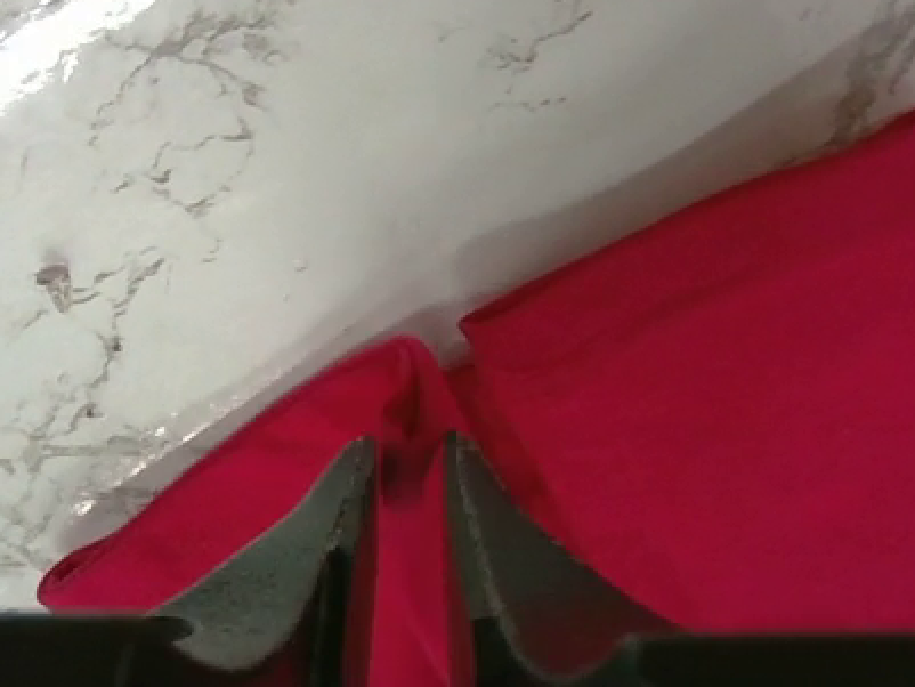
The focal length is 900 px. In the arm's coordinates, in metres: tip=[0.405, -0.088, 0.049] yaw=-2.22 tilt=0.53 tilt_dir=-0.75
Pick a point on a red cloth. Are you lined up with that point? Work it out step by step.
Red cloth: at (783, 407)
Spot straight below the gripper: (398, 409)
Offset right in the picture ~ 0.079 m
Offset up in the picture ~ -0.004 m
Picture right, in the arm's axes = (cos(yaw), sin(yaw)) = (cos(-2.22), sin(-2.22)) = (-0.605, -0.797)
Picture up, in the arm's axes = (-sin(yaw), cos(yaw)) = (0.797, -0.605)
Move = offset right * picture right + offset up * picture up = 0.079 * (-0.605, -0.797) + (-0.004) * (0.797, -0.605) = (-0.051, -0.061) m
Goal = tip + move = (0.405, -0.088) + (-0.051, -0.061) = (0.354, -0.149) m
Distance to move = sqrt((-0.051)**2 + (-0.061)**2) = 0.080 m
Lined up (within 0.02 m)? 0.080 >= 0.02, so no
